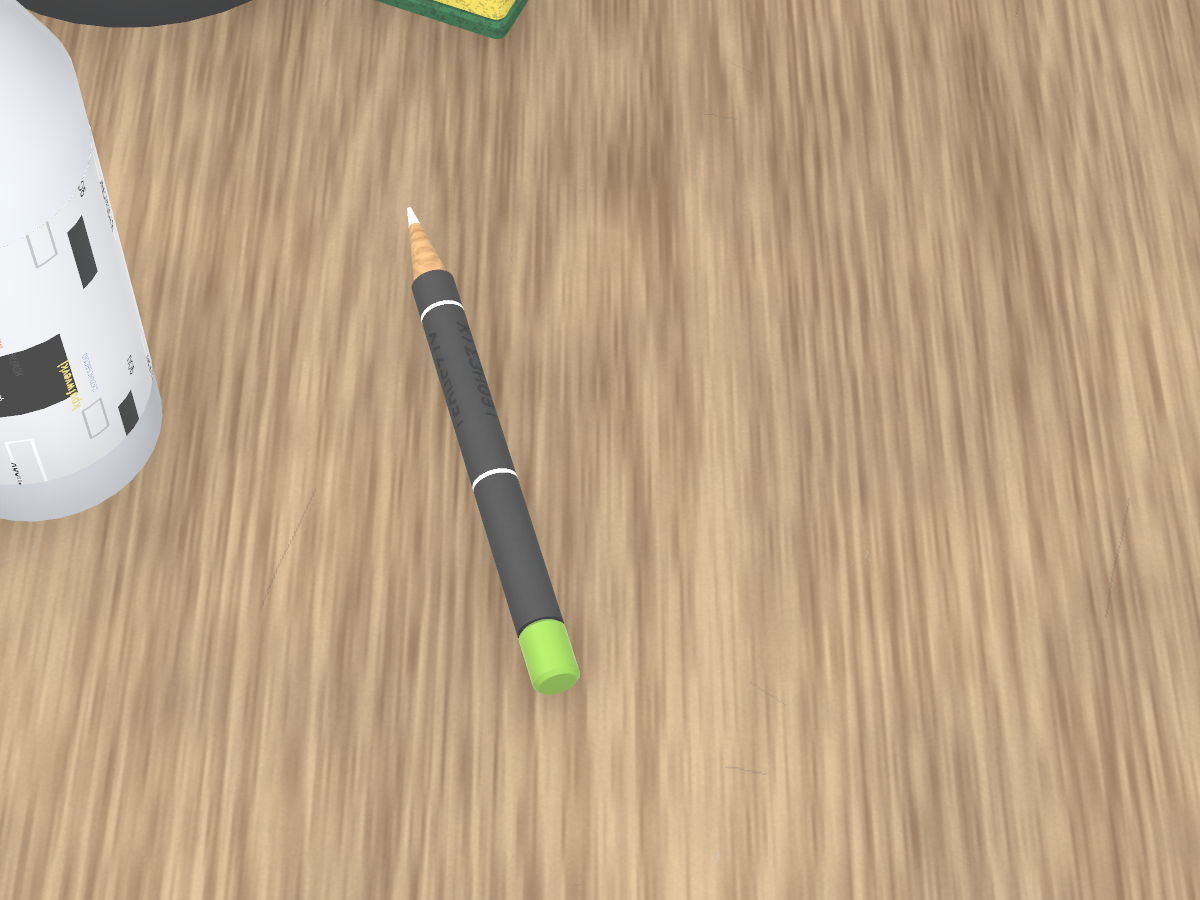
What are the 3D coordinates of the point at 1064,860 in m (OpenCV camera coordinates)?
(0.094, 0.083, 0.432)

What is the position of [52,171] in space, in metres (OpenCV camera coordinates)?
(-0.102, -0.052, 0.398)

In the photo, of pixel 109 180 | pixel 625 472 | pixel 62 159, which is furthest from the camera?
pixel 109 180

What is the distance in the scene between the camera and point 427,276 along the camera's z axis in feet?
1.65

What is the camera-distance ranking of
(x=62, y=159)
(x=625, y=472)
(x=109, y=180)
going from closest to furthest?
1. (x=62, y=159)
2. (x=625, y=472)
3. (x=109, y=180)

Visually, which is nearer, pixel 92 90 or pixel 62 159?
pixel 62 159

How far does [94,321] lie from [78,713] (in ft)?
0.27

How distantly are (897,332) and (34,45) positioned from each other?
214mm

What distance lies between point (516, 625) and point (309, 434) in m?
0.07

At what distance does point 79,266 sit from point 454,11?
17.0 cm

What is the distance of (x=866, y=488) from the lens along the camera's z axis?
18.98 inches

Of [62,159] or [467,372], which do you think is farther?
[467,372]

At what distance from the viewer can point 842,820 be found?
43.6 cm

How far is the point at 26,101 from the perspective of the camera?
1.276 feet

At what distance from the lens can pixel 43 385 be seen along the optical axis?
436 mm

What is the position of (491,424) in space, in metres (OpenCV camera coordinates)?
(-0.024, -0.006, 0.478)

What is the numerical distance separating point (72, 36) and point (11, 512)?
0.15 m

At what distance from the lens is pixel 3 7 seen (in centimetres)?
38.6

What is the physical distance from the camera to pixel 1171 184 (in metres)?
0.54

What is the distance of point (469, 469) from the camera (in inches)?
18.69

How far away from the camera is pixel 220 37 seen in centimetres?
55.8

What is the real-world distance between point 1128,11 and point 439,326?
0.21 m
